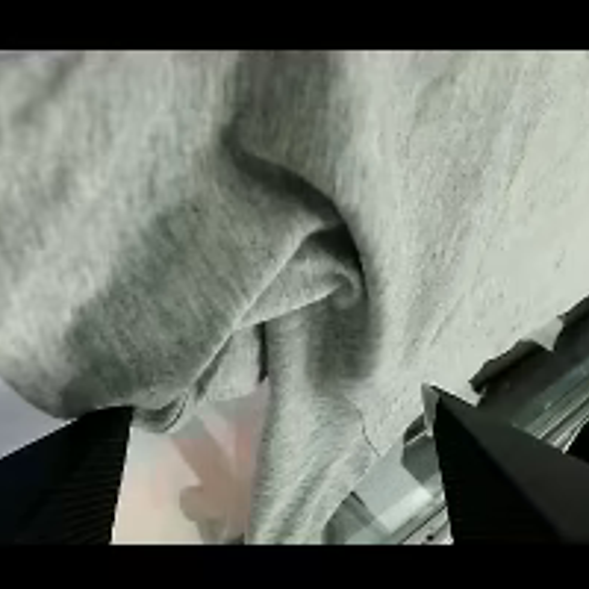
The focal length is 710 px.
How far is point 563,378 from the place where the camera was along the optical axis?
59.9 centimetres

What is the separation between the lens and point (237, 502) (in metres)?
0.337

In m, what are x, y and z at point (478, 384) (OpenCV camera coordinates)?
(0.132, 0.065, 0.512)

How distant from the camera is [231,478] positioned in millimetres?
319

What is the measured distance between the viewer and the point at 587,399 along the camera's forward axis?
0.733 metres

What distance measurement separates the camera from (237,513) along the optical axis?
1.129ft

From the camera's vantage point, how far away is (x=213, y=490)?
316 millimetres

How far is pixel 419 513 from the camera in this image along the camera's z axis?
1.594 feet

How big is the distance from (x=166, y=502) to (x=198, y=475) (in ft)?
0.057

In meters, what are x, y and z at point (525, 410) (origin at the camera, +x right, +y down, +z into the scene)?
(0.180, 0.091, 0.554)

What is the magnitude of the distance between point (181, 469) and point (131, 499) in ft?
0.078

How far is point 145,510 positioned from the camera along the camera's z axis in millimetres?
284

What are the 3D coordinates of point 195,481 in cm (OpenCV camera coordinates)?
(-4.2, 8.0, 30.0)

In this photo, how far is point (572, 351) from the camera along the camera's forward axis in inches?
24.23
